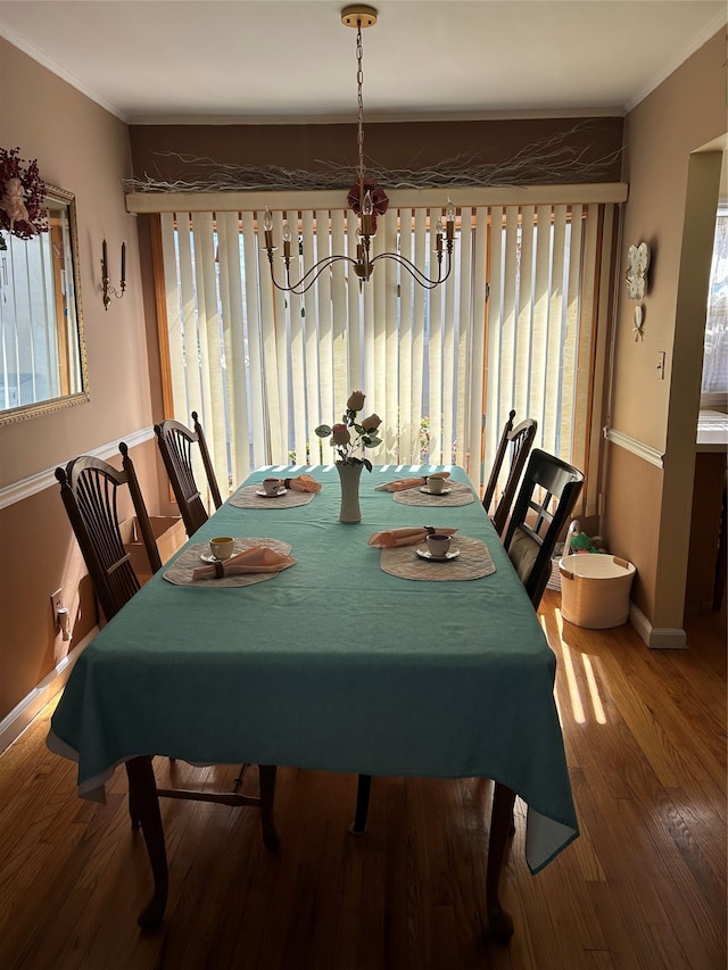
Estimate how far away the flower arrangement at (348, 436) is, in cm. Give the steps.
Opposite edges: (324, 424), (371, 471)
Real size ≈ 22.4 cm
Size in the image = √((371 - 324)² + (471 - 424)²) = 66 px
Focal length ≈ 730 px
Depth = focal length · real size / size in the image = 730 · 22.4 / 66 = 247.8 cm
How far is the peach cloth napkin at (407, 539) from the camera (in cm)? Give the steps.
Opposite edges: (367, 542), (456, 531)
Real size ≈ 27.6 cm
Size in the image = √((456 - 367)² + (542 - 531)²) = 90 px
Depth = focal length · real size / size in the image = 730 · 27.6 / 90 = 223.9 cm
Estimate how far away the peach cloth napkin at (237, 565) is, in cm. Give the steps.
Opposite edges: (194, 570), (295, 562)
Real size ≈ 28.4 cm
Size in the image = √((295 - 194)² + (570 - 562)²) = 101 px
Depth = focal length · real size / size in the image = 730 · 28.4 / 101 = 205.3 cm
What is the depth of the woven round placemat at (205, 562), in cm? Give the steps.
Opposite edges: (163, 573), (295, 559)
Real size ≈ 37.5 cm
Size in the image = √((295 - 163)² + (573 - 559)²) = 133 px
Depth = focal length · real size / size in the image = 730 · 37.5 / 133 = 205.8 cm
